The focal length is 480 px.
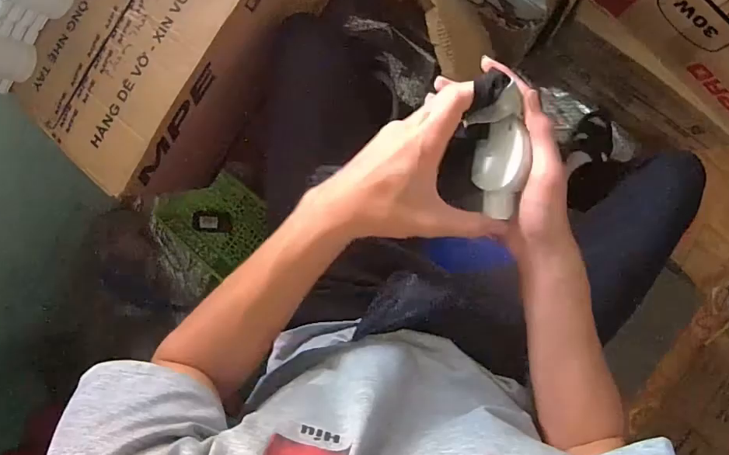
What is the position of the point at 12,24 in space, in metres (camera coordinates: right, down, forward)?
(-0.481, -0.254, 0.476)

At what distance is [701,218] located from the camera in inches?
40.72

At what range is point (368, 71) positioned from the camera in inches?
41.61

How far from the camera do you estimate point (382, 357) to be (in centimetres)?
38.7

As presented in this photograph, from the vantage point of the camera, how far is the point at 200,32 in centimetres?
52.4

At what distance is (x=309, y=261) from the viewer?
39.3cm

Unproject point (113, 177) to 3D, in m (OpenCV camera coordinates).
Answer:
(-0.322, -0.055, 0.555)

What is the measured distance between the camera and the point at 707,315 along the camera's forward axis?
1083 millimetres

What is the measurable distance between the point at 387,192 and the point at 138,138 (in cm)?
35.9

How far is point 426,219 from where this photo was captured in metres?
0.379

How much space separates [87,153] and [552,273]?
568 millimetres

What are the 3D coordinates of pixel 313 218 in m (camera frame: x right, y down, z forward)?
(-0.041, -0.007, 0.387)

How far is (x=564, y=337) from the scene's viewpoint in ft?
1.295

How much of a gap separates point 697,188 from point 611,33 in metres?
0.315

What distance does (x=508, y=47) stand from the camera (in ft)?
3.156
